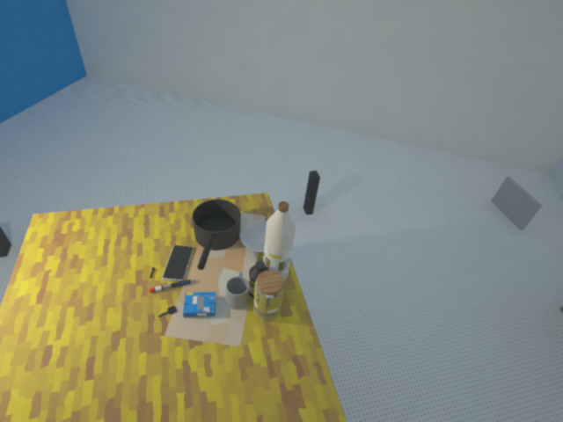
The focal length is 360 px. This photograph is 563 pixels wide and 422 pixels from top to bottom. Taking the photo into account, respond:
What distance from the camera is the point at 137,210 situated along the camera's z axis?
54.19 inches

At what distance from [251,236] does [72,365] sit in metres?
0.658

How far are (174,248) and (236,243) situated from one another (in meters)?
0.214

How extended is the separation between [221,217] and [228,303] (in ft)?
1.278

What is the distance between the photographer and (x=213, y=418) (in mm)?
875

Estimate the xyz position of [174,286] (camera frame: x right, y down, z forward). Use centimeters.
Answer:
(-33.7, 23.7, 113.0)

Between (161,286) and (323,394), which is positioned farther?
(161,286)

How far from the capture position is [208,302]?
1.078 metres

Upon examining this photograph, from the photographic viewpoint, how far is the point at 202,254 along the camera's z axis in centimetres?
109.9

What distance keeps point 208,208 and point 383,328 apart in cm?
139.6

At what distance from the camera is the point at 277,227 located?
102.3cm

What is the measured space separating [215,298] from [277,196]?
6.236 feet

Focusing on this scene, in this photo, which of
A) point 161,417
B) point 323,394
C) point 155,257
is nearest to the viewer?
point 161,417

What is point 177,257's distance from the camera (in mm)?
1218

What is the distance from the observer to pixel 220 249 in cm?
126.4

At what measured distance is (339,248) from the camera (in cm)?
259.8

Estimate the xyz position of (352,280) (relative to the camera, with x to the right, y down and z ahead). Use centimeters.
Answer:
(47.4, 46.2, 239.7)

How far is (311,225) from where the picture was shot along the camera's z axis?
274.7 centimetres

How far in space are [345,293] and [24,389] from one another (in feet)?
5.822

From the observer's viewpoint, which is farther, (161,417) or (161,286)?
(161,286)

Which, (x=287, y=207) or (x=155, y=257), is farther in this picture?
(x=155, y=257)

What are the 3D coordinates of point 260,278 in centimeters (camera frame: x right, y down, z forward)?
(-5.9, 19.1, 101.5)

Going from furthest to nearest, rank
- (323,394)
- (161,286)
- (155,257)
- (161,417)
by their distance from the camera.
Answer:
(155,257) > (161,286) > (323,394) > (161,417)
